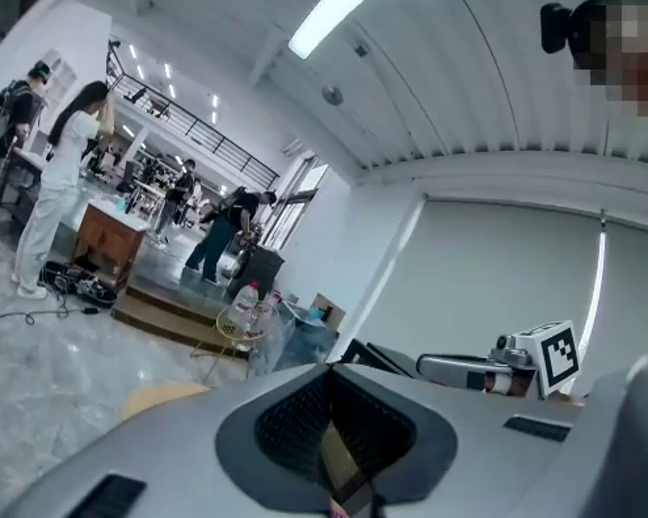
depth gap the surface at (x=339, y=304) vs the surface at (x=468, y=374) = 1.97 meters.
the surface at (x=369, y=108) depth estimate = 1.73 meters.
depth to the surface at (x=314, y=151) = 2.57 meters.
lens-to-surface at (x=375, y=169) distance = 2.59 meters.
the surface at (x=453, y=259) z distance from camera = 1.58 meters.
real distance the surface at (x=468, y=374) to the surface at (x=314, y=151) = 2.93 meters.
the surface at (x=307, y=105) distance from lens = 2.11 meters.
